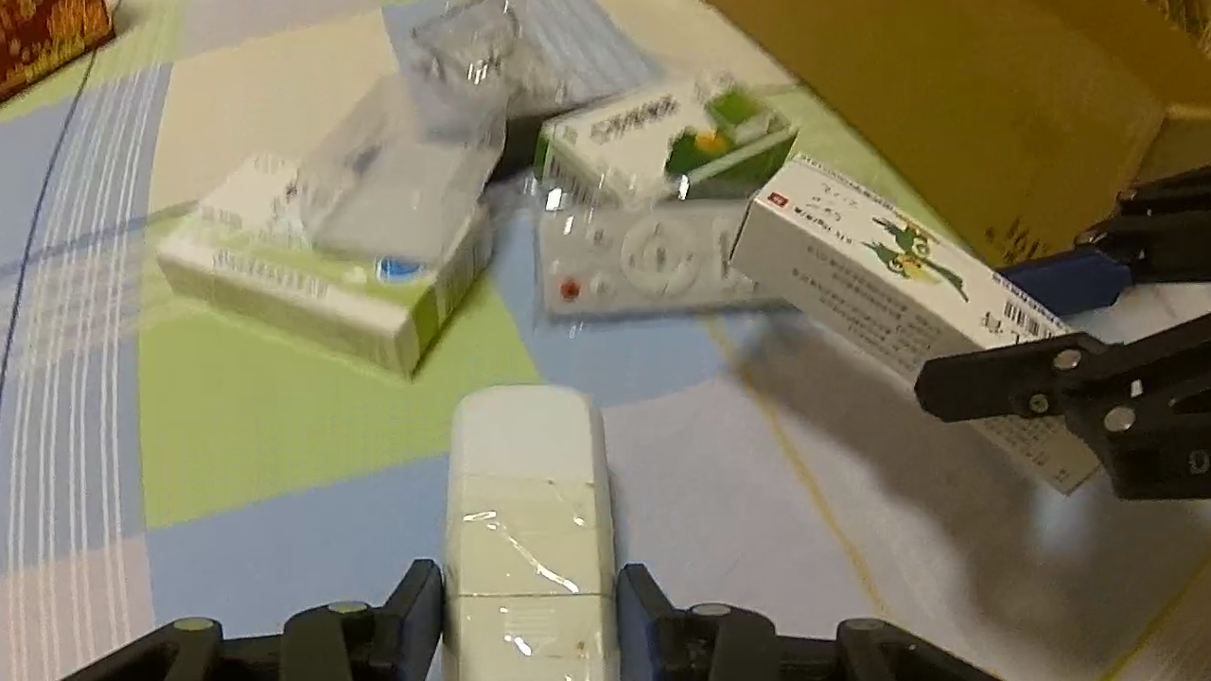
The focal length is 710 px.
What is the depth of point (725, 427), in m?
0.236
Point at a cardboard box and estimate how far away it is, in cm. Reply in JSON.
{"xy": [1003, 70], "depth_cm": 23.1}
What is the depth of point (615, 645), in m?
0.143
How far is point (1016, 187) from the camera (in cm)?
25.0
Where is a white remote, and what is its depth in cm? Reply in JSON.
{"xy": [656, 257], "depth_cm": 25.1}
